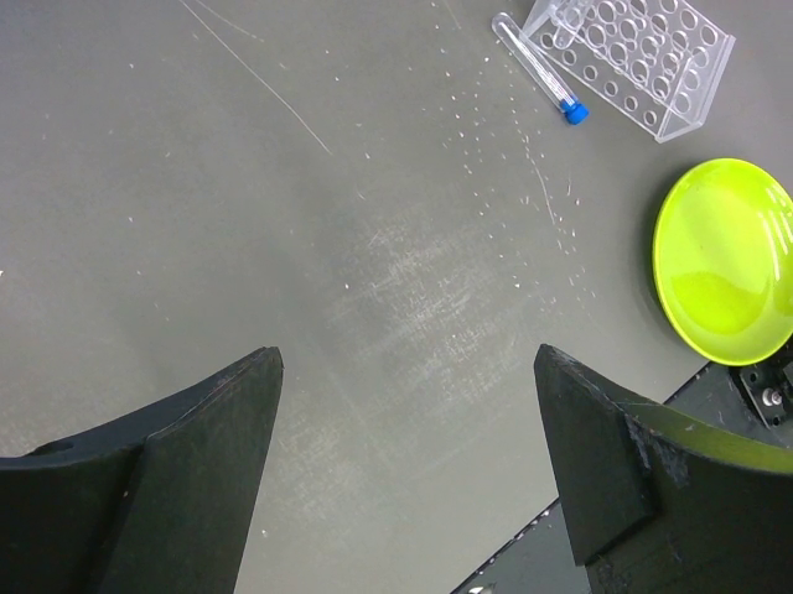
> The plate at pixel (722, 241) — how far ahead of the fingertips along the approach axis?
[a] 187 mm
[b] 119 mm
[a]
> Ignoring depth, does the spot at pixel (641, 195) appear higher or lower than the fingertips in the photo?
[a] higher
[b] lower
[a]
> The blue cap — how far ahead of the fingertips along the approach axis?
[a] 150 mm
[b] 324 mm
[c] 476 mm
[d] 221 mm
[d]
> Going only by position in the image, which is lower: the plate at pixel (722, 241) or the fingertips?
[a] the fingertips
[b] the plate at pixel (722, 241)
[a]
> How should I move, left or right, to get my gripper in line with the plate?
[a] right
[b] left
[a]
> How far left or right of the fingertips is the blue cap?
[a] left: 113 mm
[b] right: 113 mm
[b]
